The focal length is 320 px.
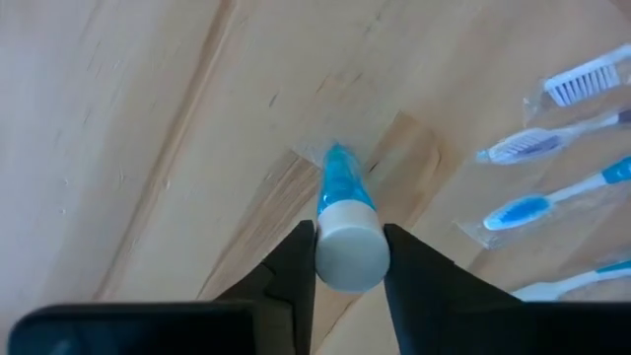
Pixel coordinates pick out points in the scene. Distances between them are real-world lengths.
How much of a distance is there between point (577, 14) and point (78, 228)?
11.87 inches

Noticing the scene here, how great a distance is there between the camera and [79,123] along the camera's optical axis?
17.7 centimetres

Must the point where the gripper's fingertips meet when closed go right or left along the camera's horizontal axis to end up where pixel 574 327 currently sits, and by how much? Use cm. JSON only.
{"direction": "right", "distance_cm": 1.9}

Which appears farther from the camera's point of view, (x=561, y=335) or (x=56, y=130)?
(x=56, y=130)

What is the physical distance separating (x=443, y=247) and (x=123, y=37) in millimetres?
214

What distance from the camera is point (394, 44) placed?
165 mm

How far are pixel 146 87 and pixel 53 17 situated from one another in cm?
5.6

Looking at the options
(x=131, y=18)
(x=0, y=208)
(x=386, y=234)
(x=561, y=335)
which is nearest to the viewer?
(x=561, y=335)

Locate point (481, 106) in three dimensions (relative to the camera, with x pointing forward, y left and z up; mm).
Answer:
(172, -89, 41)

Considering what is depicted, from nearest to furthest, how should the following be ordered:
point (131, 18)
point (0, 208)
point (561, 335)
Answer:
1. point (561, 335)
2. point (131, 18)
3. point (0, 208)

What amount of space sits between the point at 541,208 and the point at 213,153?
0.633 ft

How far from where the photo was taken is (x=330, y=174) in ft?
0.481

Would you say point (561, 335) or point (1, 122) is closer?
point (561, 335)

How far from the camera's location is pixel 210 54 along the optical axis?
16.7 centimetres

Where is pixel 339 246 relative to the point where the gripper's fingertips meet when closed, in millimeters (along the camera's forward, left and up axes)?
(-19, 4, 1)

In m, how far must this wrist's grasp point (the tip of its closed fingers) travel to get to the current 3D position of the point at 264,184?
0.087

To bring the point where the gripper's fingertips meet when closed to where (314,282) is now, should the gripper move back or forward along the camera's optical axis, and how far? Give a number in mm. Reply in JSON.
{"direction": "back", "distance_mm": 22}

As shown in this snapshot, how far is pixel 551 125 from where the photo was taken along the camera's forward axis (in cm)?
17.3

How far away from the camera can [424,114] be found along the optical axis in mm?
174

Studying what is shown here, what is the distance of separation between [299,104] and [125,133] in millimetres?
99

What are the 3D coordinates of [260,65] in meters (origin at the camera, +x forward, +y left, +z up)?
(0.168, 0.030, 0.061)

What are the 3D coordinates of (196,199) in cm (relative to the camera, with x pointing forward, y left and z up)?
(18.8, 7.2, -1.1)

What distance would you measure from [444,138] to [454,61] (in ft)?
0.133

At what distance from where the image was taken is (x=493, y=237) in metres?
0.191

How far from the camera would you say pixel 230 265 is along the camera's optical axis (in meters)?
0.199

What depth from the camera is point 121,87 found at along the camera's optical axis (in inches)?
6.77

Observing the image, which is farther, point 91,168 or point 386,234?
point 91,168
